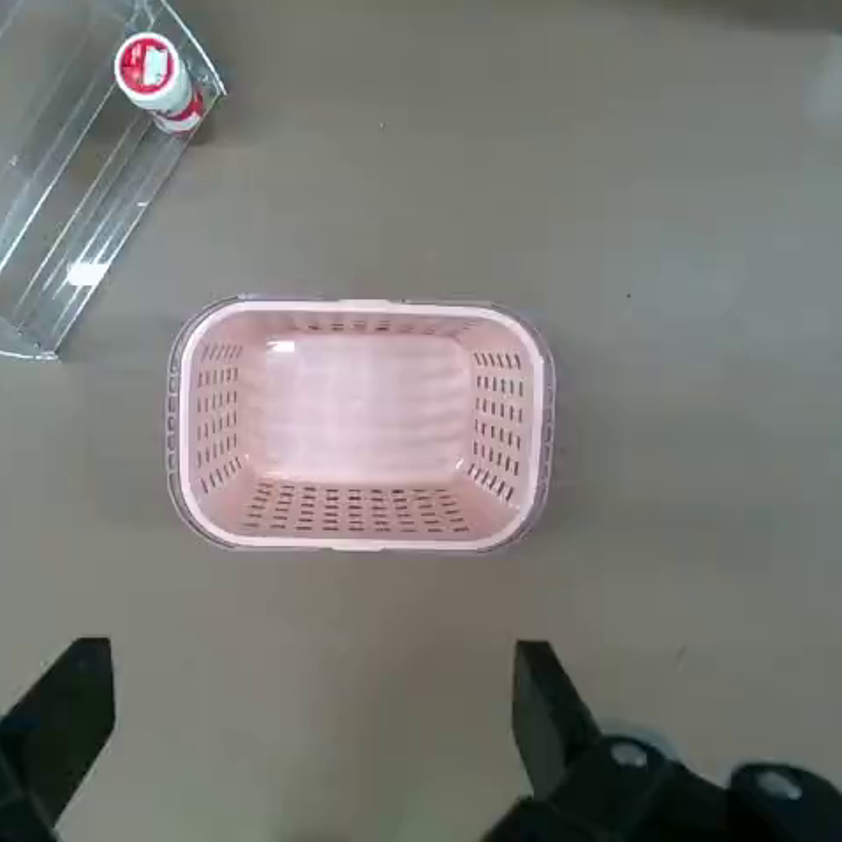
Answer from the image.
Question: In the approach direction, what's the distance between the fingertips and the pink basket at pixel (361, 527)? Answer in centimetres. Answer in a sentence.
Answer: The gripper's remaining advance to be level with the pink basket at pixel (361, 527) is 41.7 cm.

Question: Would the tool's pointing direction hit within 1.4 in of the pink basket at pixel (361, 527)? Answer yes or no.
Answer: no

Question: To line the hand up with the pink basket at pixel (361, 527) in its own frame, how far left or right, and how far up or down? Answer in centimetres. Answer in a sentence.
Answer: The alignment correction needed for the pink basket at pixel (361, 527) in the tool frame is 0.8 cm right and 8.6 cm down.

